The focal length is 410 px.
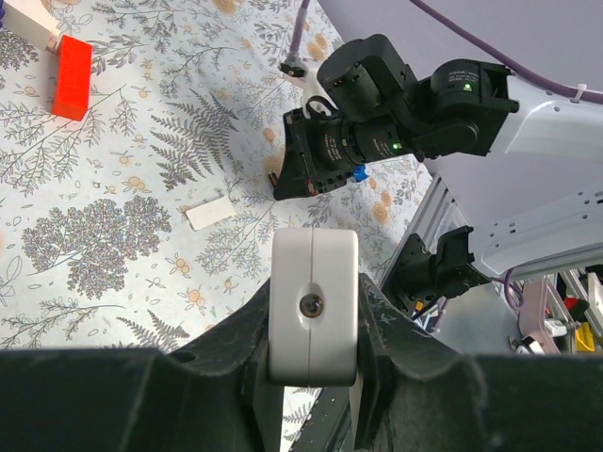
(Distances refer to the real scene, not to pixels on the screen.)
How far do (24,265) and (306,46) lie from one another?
54.8 centimetres

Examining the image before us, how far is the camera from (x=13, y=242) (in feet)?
1.126

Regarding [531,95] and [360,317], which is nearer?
[360,317]

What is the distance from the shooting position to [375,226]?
674 mm

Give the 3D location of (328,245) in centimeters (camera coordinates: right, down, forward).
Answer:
(0.6, 0.4, 9.0)

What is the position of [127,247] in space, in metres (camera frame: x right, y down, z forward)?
(-0.167, 0.021, 0.401)

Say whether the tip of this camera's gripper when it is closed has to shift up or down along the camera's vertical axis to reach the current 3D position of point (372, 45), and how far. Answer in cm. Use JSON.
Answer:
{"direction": "up", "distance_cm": 17.5}

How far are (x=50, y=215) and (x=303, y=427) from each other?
1.123 ft

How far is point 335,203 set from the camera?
623 mm

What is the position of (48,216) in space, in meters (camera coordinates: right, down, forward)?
(-0.219, -0.008, 0.366)

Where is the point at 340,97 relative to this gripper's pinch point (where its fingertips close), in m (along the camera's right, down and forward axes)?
(0.028, -0.138, 0.222)

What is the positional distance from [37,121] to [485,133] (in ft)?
1.335

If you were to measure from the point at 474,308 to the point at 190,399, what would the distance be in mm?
858

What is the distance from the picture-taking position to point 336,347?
0.287 feet

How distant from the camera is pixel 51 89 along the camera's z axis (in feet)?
1.316

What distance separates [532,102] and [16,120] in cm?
45.3

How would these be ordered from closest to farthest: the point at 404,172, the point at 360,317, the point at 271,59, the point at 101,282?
the point at 360,317 → the point at 101,282 → the point at 271,59 → the point at 404,172

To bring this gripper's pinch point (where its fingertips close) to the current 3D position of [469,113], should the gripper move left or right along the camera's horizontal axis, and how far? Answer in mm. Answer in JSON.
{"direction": "right", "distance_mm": 138}

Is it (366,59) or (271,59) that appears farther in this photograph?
(271,59)

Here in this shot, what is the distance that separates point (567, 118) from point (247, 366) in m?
0.373

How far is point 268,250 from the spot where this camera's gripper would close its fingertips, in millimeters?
365

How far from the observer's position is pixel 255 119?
56.7 cm

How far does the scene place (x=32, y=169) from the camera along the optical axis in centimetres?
36.9

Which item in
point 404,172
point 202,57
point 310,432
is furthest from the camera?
point 404,172

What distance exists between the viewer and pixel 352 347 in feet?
0.288

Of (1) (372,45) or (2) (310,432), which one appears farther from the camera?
(2) (310,432)

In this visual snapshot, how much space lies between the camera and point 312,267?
0.294ft
